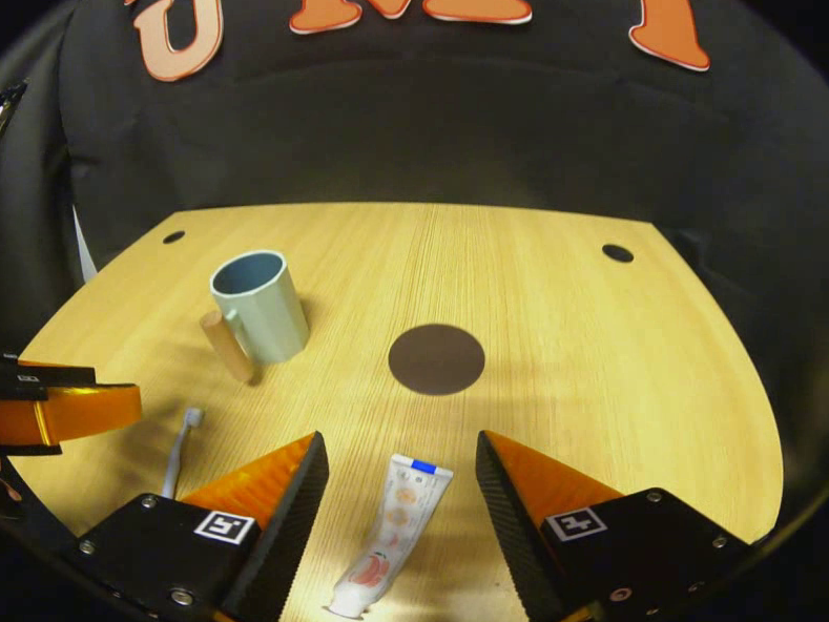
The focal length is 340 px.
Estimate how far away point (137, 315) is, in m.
0.40
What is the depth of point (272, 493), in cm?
8.7
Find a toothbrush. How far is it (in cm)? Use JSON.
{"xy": [181, 450], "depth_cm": 23.4}
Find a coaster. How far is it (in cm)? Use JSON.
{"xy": [436, 358], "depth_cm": 31.3}
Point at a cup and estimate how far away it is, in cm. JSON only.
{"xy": [260, 306], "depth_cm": 26.6}
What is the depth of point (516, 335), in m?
0.33
